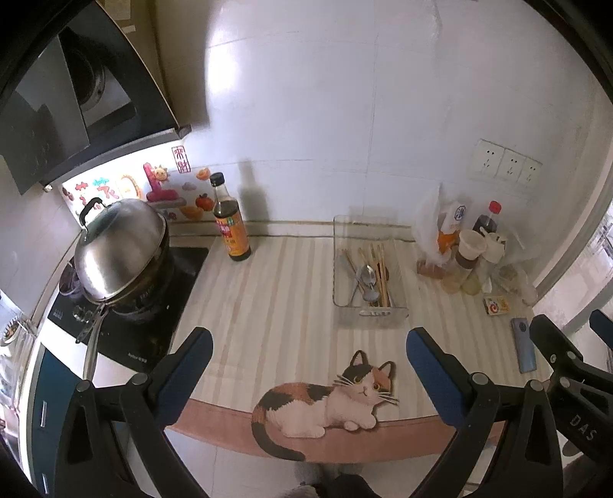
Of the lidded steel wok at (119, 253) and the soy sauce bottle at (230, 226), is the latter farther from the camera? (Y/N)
Y
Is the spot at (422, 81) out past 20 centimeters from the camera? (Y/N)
Y
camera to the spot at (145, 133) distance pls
35 centimeters
